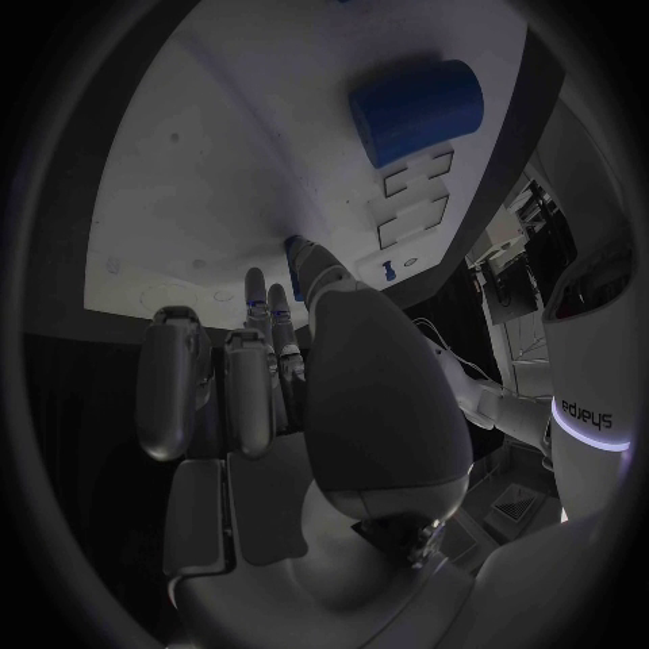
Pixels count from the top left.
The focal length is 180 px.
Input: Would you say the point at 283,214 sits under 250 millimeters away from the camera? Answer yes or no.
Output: Yes
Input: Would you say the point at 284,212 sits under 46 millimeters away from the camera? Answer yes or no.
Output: No
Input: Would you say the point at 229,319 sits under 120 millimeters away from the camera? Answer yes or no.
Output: No
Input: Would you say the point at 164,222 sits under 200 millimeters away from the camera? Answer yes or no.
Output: Yes
